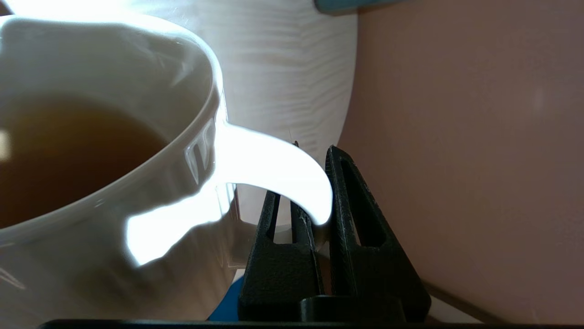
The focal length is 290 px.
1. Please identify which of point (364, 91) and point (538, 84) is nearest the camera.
point (538, 84)
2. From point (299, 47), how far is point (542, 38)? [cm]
26.8
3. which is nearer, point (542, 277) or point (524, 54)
point (524, 54)
